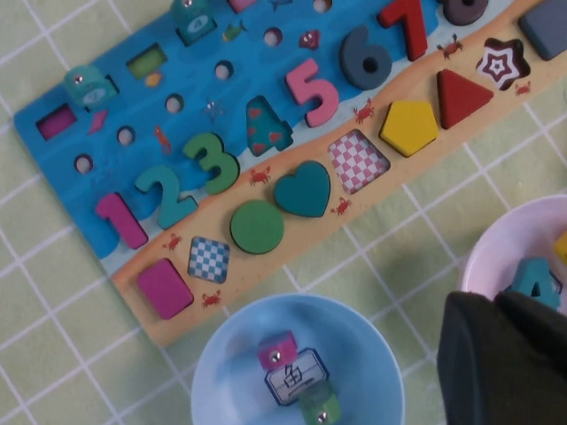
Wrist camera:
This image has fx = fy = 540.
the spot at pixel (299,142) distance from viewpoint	35.3 centimeters
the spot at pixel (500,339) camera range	8.9 centimeters
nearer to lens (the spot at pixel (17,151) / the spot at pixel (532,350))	The spot at pixel (532,350)
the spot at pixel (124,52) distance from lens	36.1 centimeters
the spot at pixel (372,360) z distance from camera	32.8 centimeters
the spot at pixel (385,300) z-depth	35.0 centimeters
